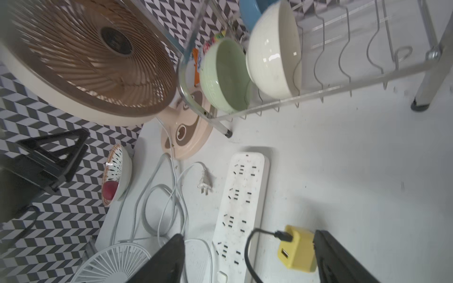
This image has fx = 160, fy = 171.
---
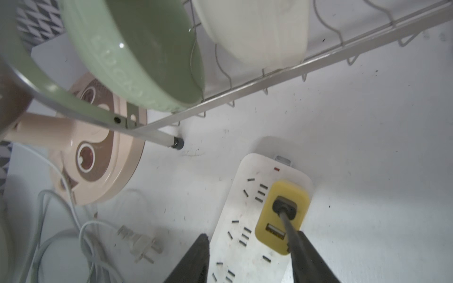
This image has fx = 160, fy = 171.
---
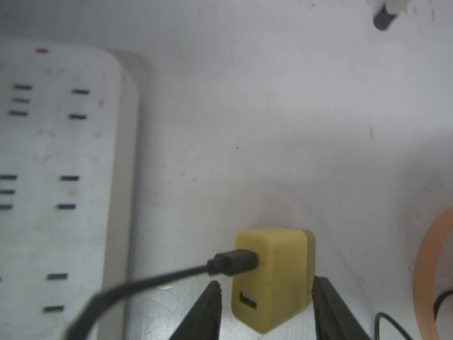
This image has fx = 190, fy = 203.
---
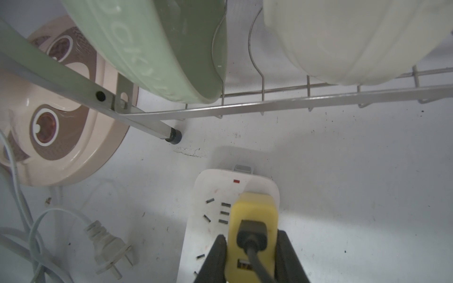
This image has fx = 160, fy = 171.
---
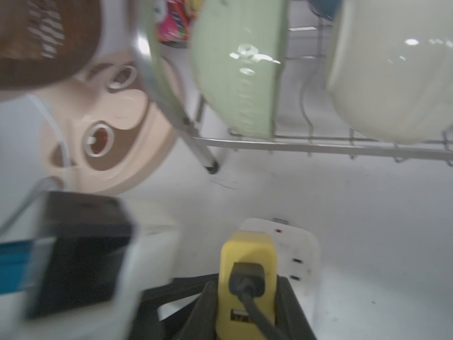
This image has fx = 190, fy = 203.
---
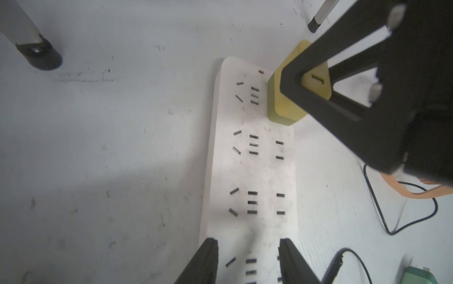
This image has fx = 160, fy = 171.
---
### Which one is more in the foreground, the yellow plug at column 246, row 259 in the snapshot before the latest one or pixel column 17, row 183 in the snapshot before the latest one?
The yellow plug at column 246, row 259 in the snapshot before the latest one

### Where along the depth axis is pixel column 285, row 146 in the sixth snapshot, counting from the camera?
15.0 cm

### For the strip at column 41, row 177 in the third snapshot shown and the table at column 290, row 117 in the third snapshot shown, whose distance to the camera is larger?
The table

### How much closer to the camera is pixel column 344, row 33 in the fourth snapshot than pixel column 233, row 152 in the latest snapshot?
6.6 cm

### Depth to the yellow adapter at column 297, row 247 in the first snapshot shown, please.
17.4 cm

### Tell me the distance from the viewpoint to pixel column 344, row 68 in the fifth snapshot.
11.0 cm

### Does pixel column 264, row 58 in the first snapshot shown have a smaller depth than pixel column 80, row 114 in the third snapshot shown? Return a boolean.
False

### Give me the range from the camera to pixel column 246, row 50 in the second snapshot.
10.7 cm

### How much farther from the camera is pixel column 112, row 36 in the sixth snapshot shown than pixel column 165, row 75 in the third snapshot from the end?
5.8 cm

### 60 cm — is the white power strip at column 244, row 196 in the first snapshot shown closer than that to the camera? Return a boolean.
True

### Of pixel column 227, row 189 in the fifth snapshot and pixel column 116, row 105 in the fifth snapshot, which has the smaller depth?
Pixel column 227, row 189 in the fifth snapshot

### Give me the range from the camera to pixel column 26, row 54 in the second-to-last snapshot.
14.1 cm

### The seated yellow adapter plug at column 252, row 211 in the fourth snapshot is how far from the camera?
8.3 cm

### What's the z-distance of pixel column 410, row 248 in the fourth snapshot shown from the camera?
12.7 cm

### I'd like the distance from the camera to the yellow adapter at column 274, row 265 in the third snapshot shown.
9.1 cm

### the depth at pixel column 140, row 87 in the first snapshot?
29.1 cm

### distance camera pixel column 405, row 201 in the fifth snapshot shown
18.2 cm

